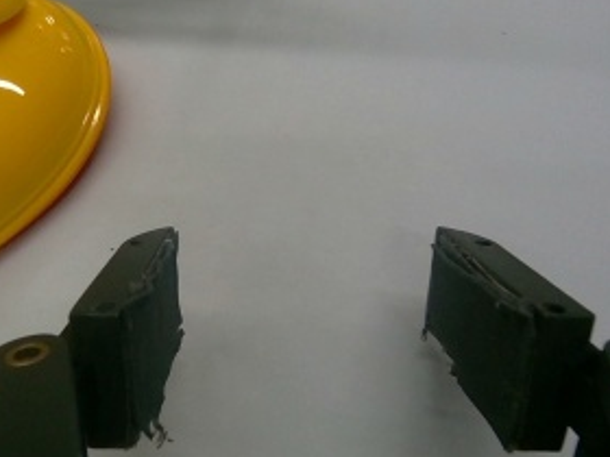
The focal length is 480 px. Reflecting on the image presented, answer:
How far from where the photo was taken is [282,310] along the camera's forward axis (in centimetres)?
12.4

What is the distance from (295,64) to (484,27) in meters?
0.072

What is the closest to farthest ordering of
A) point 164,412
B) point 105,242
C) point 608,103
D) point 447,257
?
1. point 447,257
2. point 164,412
3. point 105,242
4. point 608,103

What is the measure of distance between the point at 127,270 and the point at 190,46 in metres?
0.127

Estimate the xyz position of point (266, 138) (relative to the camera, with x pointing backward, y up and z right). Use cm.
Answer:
(-15.4, 2.9, -1.3)

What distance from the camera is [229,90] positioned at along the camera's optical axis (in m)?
0.165

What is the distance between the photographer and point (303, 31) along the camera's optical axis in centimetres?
18.1

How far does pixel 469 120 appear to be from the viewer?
158mm

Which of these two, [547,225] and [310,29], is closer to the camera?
[547,225]

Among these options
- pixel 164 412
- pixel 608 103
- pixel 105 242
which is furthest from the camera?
pixel 608 103

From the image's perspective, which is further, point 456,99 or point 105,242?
point 456,99

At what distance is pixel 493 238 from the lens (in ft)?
0.445

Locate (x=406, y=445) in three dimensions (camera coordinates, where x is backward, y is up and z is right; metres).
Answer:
(-0.109, -0.049, 0.023)

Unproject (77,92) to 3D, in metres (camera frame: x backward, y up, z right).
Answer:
(-0.148, 0.044, -0.074)

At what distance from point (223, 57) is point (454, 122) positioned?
8.5 centimetres

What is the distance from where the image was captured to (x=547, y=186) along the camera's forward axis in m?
0.145

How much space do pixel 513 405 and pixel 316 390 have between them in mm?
52

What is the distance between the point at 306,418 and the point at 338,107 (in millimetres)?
99

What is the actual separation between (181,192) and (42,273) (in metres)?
0.046

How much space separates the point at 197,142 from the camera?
15.3 cm

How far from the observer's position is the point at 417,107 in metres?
0.161

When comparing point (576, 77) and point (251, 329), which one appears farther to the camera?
point (576, 77)

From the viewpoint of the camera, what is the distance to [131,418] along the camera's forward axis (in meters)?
0.067
